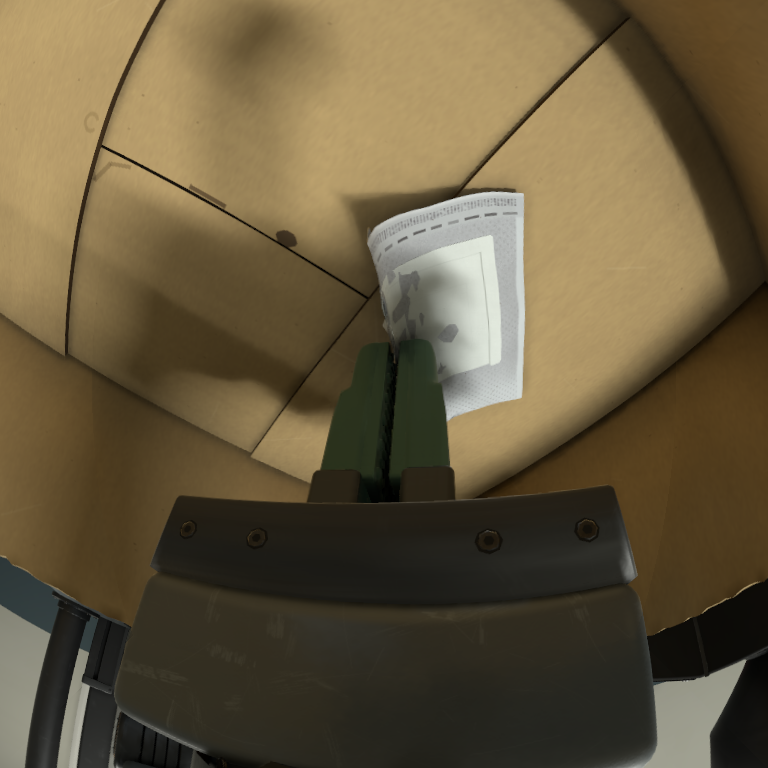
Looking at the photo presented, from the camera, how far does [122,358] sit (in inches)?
6.27

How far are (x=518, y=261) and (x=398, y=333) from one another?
1.94 inches

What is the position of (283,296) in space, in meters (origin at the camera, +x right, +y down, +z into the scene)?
(-0.039, -0.034, 0.137)

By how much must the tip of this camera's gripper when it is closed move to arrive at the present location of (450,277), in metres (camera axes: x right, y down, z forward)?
(0.015, -0.034, -0.016)

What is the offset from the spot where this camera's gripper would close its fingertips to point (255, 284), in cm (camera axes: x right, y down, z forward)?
(-5.6, -3.8, 0.2)

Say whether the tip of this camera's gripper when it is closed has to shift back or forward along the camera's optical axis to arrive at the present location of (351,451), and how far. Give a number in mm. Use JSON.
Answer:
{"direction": "back", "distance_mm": 45}

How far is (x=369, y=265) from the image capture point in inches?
5.02

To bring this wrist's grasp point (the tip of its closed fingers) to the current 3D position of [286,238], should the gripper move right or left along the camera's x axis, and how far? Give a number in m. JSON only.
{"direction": "left", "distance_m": 0.041}

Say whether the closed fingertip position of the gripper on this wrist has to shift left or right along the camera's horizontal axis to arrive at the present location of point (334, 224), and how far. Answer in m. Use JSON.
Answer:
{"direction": "left", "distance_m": 0.023}

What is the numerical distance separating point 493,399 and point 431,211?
0.09 m

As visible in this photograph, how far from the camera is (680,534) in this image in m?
0.11

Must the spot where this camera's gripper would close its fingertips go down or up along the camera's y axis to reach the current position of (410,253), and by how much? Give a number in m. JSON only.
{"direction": "up", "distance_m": 0.038}

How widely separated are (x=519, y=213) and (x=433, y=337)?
0.05 m

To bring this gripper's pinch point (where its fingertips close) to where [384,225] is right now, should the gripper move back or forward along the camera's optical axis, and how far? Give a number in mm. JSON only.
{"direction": "back", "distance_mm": 36}

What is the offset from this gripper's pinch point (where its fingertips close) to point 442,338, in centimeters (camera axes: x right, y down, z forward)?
(1.4, -1.6, -0.4)

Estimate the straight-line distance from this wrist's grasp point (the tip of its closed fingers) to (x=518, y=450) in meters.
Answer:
0.10

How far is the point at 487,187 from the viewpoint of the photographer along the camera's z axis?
103 millimetres

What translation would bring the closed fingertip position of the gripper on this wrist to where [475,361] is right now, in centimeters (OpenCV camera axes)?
(2.8, -0.8, 0.6)

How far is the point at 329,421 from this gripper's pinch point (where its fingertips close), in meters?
0.06

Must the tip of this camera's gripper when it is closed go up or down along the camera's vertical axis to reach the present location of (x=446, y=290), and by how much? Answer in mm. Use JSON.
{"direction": "up", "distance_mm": 30}
